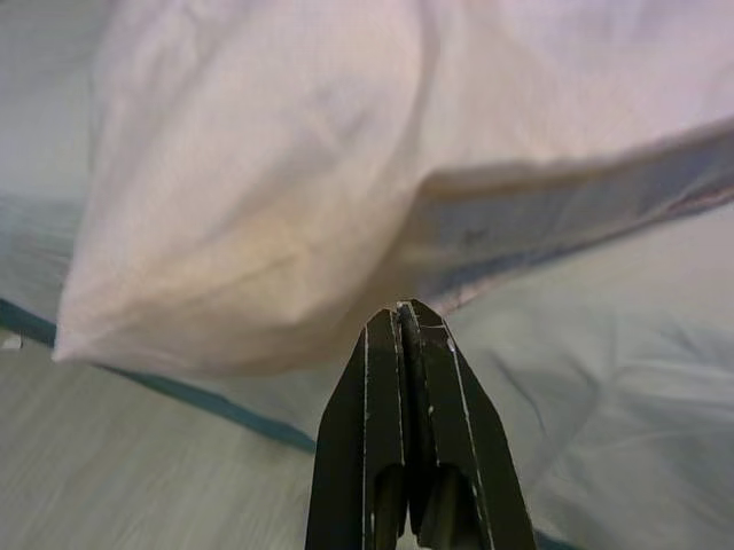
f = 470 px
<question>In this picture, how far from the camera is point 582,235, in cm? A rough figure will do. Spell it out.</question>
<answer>twenty centimetres</answer>
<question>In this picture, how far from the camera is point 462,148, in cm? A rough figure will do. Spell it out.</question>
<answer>fourteen centimetres</answer>
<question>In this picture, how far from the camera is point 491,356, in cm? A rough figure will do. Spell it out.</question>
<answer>twenty-three centimetres</answer>
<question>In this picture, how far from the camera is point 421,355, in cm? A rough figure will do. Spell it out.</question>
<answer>eight centimetres</answer>
